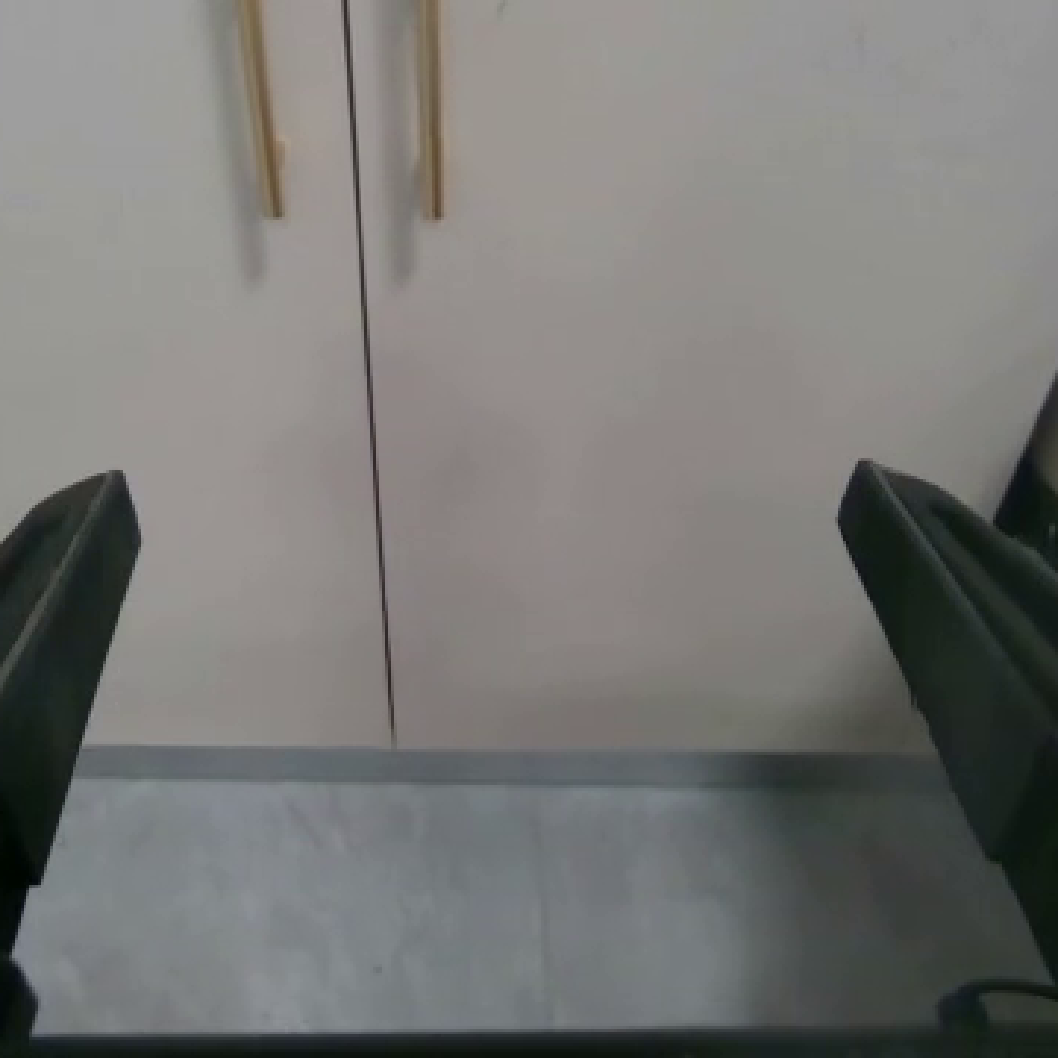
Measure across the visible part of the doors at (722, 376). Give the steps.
Physical size: about 38.9 cm
Endpoints: (377, 376), (1053, 376)
Size in the image = 1053 - 377 = 676 px
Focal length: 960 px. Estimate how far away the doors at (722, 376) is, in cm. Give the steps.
Distance from the camera = focal length * physical size / size in the image = 960 * 38.9 / 676 = 55.2 cm
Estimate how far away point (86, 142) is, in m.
0.48
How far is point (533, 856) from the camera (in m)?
0.83
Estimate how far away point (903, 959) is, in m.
0.74
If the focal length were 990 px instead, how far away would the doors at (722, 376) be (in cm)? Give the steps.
Distance from the camera = focal length * physical size / size in the image = 990 * 38.9 / 676 = 57.0 cm
